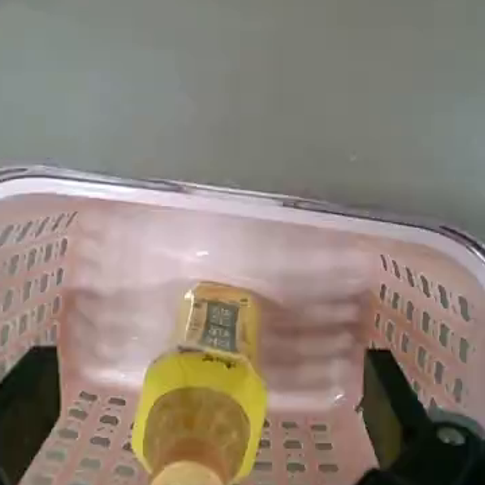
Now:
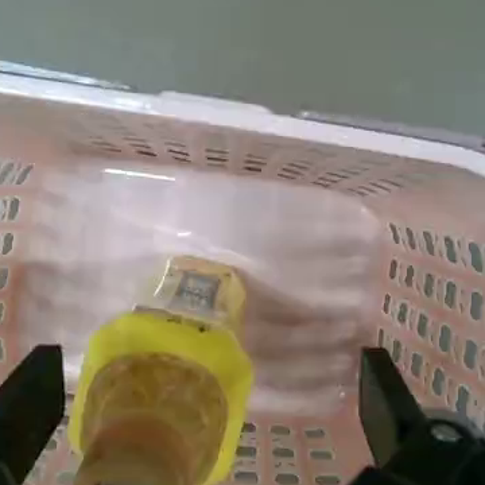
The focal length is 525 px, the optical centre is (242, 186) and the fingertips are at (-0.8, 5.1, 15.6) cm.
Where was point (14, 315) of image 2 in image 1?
[66, 333]
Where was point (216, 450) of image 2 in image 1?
[242, 455]
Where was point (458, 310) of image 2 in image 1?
[431, 335]
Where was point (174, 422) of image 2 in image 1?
[213, 440]
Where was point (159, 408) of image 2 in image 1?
[202, 431]
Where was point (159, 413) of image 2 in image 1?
[202, 434]
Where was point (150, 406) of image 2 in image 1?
[195, 429]
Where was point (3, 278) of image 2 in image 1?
[57, 304]
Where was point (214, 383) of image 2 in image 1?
[240, 408]
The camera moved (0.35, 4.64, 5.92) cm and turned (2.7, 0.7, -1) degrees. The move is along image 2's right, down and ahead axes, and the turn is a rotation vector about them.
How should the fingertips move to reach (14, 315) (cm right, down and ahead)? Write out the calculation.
In image 1: (66, 333)
Lens distortion: small
Without the rotation = (66, 333) rotated by (-2.7, -0.7, 1) degrees = (53, 358)
Disparity in y = 358 - 315 = 43 px
Pixels from centre = 358 - 186 = 172 px
Depth = (focal length * move down - pixels from centre * move ahead) / disparity = (525 * 4.64 - 172 * 5.92) / 43 = (2436 - 1018.24) / 43 = 1417.76 / 43 = 33.0 cm
Right of the camera ~ -14.5 cm
Down from the camera ~ 8.2 cm
From the fingertips = (right, down, depth) - fingertips = (-14.5, 8.2, 33.0) - (-0.8, 5.1, 15.6) = (-13.7, 3.1, 17.4) cm
If I closed now, would that point be between the fingertips? no
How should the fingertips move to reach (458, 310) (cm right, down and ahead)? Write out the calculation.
In image 1: (431, 335)
Lens distortion: small
Without the rotation = (431, 335) rotated by (-2.7, -0.7, 1) degrees = (424, 365)
Disparity in y = 365 - 310 = 55 px
Pixels from centre = 365 - 186 = 179 px
Depth = (focal length * move down - pixels from centre * move ahead) / disparity = (525 * 4.64 - 179 * 5.92) / 55 = (2436 - 1059.68) / 55 = 1376.32 / 55 = 25.0 cm
Right of the camera = (x - centre x) * depth / focal length = (458 - 242) * 25.0 / 525 = 10.3 cm
Down from the camera = (y - centre y) * depth / focal length = (310 - 186) * 25.0 / 525 = 5.9 cm
From the fingertips = (right, down, depth) - fingertips = (10.3, 5.9, 25.0) - (-0.8, 5.1, 15.6) = (11.1, 0.8, 9.4) cm
If I closed now, would that point be between the fingertips? no
